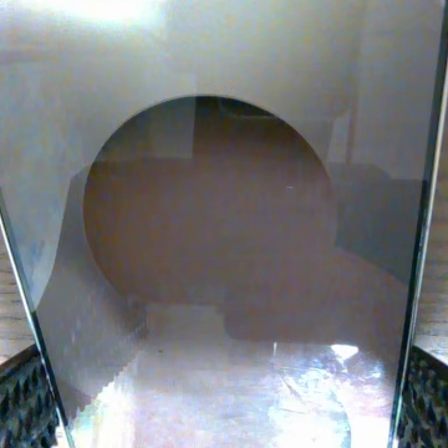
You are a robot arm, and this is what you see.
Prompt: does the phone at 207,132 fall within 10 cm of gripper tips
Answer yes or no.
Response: yes

